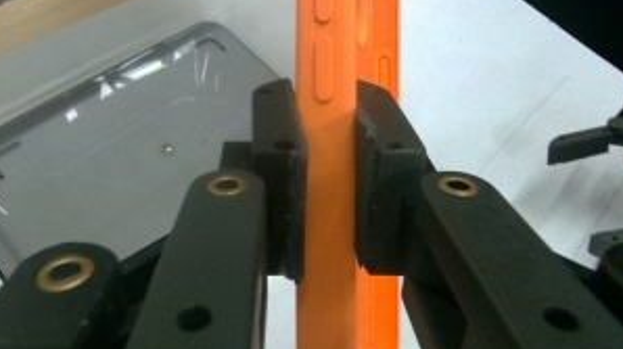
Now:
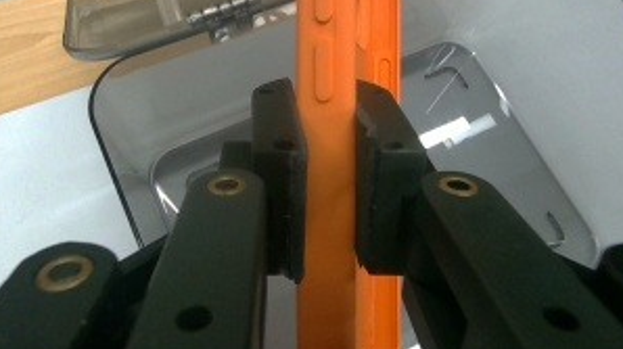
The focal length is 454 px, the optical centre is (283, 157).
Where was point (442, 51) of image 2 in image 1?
[201, 27]
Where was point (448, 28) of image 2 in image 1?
[204, 10]
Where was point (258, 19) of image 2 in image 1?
out of view
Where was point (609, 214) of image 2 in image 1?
hidden
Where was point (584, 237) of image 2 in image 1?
hidden
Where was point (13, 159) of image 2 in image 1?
out of view
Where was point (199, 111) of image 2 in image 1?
out of view
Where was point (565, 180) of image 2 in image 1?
hidden
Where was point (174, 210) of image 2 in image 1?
out of view
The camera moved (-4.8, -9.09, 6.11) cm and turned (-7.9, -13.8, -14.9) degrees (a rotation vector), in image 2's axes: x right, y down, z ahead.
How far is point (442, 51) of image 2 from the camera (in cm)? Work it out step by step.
Match in image 1: (201, 27)
Lens distortion: small
Corrected for the turn = (201, 27) rotated by (7.9, 13.8, 14.9) degrees = (355, -46)
Parallax in y = -46 − 51 = -97 px
Pixels from centre = -46 − 157 = -203 px
Depth = (focal length × move down − pixels from centre × move ahead) / parallax = (454 × (-9.09) − (-203) × 6.11) / (-97) = (-4126.86 − (-1240.33)) / (-97) = -2886.53 / (-97) = 29.8 cm
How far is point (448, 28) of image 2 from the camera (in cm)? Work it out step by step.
Match in image 1: (204, 10)
Lens distortion: small
Corrected for the turn = (204, 10) rotated by (7.9, 13.8, 14.9) degrees = (363, -64)
Parallax in y = -64 − 28 = -92 px
Pixels from centre = -64 − 157 = -221 px
Depth = (focal length × move down − pixels from centre × move ahead) / parallax = (454 × (-9.09) − (-221) × 6.11) / (-92) = (-4126.86 − (-1350.31)) / (-92) = -2776.55 / (-92) = 30.2 cm
